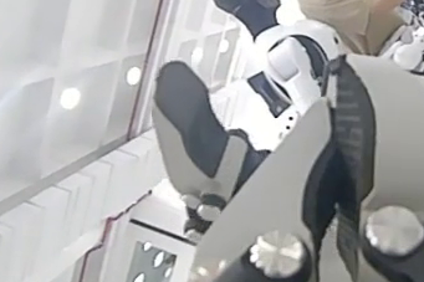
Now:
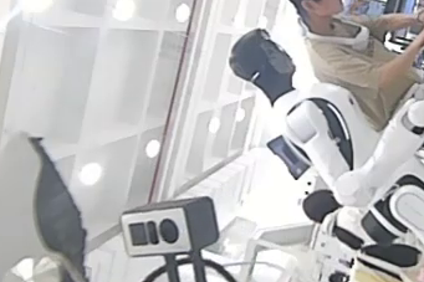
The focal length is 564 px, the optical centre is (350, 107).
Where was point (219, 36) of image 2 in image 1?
out of view
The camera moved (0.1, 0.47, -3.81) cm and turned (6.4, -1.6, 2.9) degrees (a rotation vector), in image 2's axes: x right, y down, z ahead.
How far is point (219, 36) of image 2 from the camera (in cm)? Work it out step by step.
In image 1: out of view, so can't triangulate
Depth: about 621.5 cm
